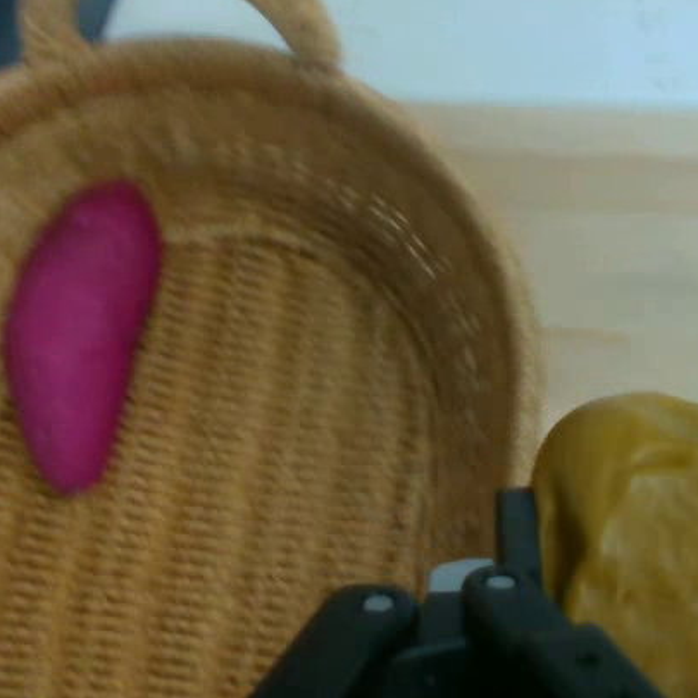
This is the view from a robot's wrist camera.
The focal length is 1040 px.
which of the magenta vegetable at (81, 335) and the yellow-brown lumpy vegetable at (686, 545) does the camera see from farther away the magenta vegetable
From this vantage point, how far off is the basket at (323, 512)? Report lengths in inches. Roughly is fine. approx. 15 in
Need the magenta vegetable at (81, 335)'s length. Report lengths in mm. approx. 106 mm
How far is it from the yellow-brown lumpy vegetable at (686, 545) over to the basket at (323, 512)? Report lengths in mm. approx. 242 mm
